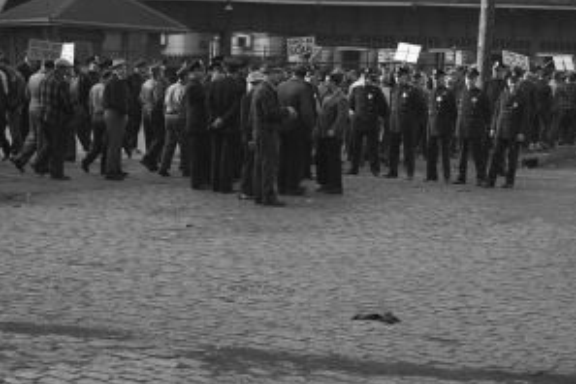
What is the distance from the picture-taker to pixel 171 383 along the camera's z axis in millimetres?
8808

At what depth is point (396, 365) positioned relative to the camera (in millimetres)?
9700

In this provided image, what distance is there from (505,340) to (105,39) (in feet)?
125

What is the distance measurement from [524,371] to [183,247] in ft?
21.8

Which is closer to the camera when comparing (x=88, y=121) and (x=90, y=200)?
(x=90, y=200)

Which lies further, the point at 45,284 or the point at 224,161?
the point at 224,161

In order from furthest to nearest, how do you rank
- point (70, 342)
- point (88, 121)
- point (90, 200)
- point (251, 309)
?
point (88, 121) > point (90, 200) > point (251, 309) > point (70, 342)

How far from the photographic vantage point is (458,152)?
28872mm

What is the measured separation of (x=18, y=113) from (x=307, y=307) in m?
15.5

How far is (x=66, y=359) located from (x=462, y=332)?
3.10m

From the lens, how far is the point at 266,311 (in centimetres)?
1178

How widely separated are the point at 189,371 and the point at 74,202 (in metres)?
11.0

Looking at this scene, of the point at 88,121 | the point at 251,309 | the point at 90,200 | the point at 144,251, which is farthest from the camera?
the point at 88,121

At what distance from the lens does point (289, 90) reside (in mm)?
22336

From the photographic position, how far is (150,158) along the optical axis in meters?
26.1

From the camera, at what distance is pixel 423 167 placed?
30.6 metres

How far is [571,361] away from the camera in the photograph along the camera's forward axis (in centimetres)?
1007

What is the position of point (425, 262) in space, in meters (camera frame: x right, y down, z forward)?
(1.35, 0.69, 15.19)

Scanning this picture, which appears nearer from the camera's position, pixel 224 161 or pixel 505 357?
pixel 505 357

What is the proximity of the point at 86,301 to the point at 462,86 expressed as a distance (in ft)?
50.6

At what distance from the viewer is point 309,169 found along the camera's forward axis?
79.4 feet

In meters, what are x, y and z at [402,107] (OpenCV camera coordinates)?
(1.98, -1.46, 26.78)

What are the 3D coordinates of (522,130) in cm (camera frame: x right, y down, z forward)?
(396, -103, 2610)
